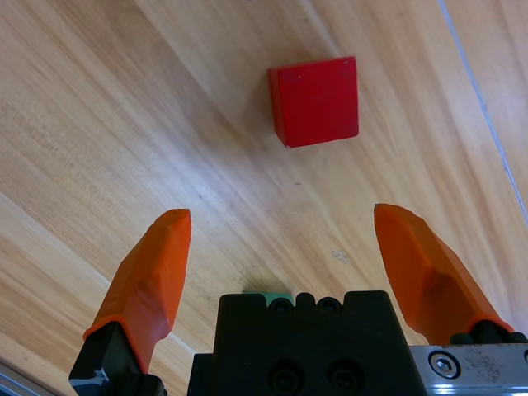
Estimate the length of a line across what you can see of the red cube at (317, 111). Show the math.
True size ≈ 4.0 cm
Edges: (310, 62), (322, 142)
Size in the image = √((322 - 310)² + (142 - 62)²) = 81 px
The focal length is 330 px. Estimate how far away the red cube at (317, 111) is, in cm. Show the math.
Depth = focal length · true size / size in the image = 330 · 4.0 / 81 = 16.3 cm
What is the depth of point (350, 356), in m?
0.064
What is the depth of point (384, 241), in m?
0.133
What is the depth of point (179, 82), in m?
0.189
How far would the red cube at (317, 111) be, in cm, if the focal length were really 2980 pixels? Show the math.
Depth = focal length · true size / size in the image = 2980 · 4.0 / 81 = 147.2 cm
